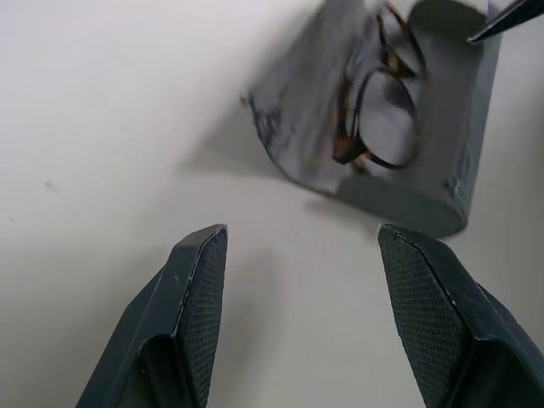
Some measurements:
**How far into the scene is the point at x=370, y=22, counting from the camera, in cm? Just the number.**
19.8

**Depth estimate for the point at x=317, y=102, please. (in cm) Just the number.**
17.3

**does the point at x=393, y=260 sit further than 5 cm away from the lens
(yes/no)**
Yes

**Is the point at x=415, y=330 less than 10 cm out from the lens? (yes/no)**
Yes

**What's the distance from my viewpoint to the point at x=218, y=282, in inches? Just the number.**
3.6

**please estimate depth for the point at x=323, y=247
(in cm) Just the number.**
14.7

